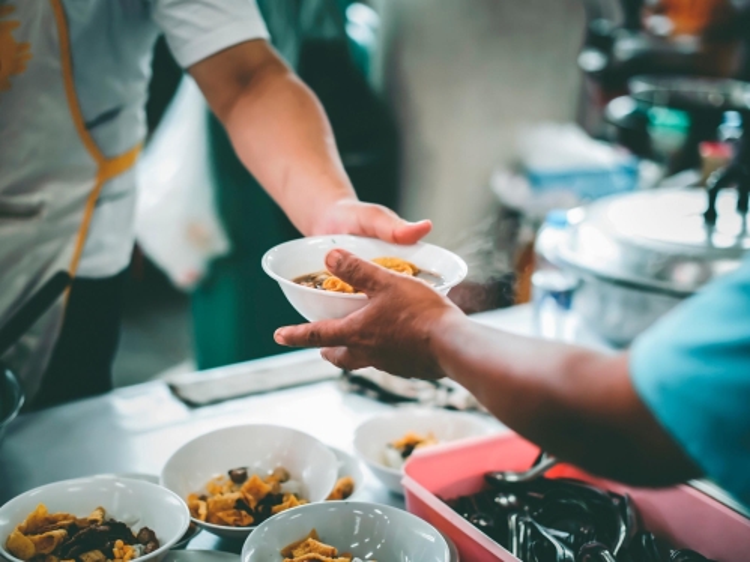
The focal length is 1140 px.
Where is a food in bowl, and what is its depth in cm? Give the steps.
Position in the image: (382, 262)
Edge pixels: (296, 283), (439, 275)
Span in the image = √((439 − 296)² + (283 − 275)²) = 143 px
True span ≈ 11.2 cm
Distance = focal length × true span / span in the image = 1140 × 11.2 / 143 = 89.3 cm
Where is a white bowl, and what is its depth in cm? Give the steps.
Position in the image: (359, 247)
Edge pixels: (268, 274), (463, 262)
Span in the image = √((463 − 268)² + (274 − 262)²) = 195 px
True span ≈ 15.7 cm
Distance = focal length × true span / span in the image = 1140 × 15.7 / 195 = 91.8 cm
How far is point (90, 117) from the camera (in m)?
1.151
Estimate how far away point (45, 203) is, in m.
1.131
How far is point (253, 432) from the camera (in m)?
1.010
